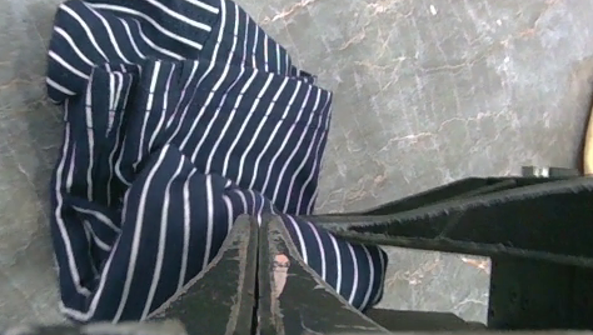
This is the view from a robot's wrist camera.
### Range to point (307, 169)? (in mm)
191

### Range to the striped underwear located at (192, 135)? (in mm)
161

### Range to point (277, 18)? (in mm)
225

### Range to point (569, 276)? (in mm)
154

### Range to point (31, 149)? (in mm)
156

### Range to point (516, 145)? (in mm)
350

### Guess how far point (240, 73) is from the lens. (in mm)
176

